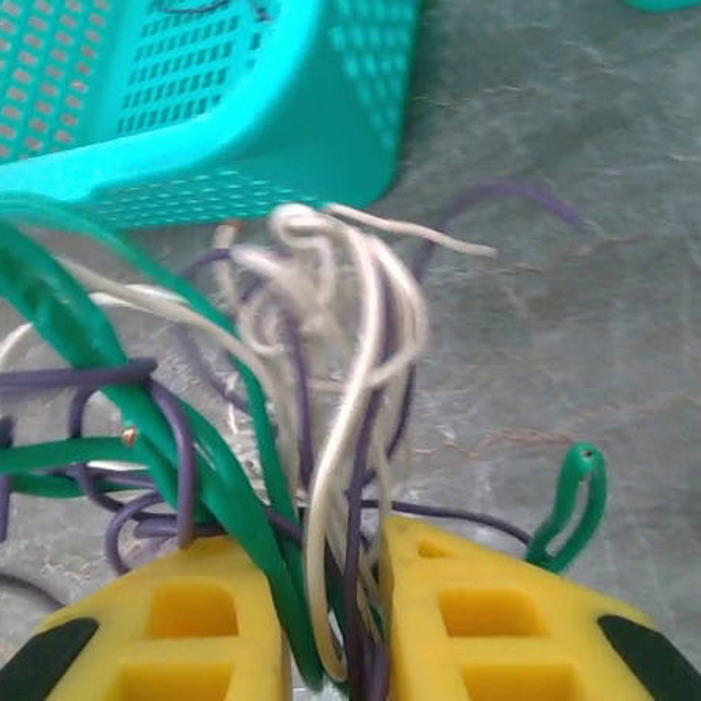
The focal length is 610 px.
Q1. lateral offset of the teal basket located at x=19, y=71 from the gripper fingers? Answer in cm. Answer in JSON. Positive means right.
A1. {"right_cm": -16.9}

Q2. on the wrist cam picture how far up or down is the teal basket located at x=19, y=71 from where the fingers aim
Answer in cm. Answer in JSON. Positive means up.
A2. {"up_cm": 5.1}

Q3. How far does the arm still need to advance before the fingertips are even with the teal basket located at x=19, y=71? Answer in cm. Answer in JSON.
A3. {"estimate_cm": 26.8}

